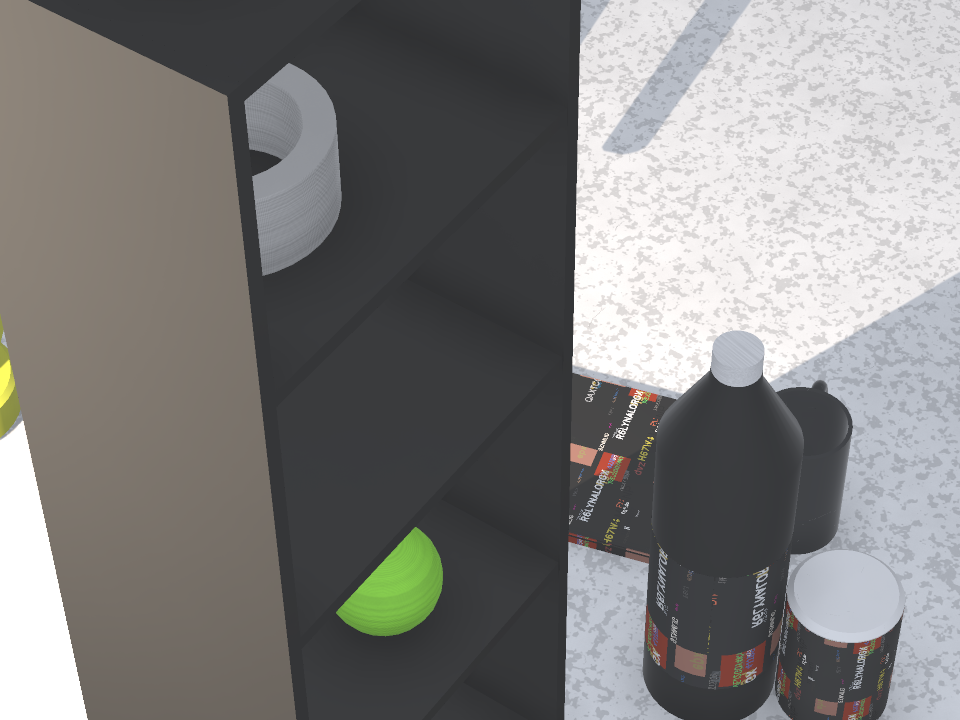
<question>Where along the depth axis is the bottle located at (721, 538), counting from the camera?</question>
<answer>Around 4.9 ft.</answer>
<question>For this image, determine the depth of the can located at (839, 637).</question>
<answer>Estimated at 5.1 ft.</answer>
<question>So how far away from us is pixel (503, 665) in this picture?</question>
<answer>It's about 5.3 ft away.</answer>
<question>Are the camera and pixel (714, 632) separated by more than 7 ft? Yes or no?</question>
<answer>No.</answer>
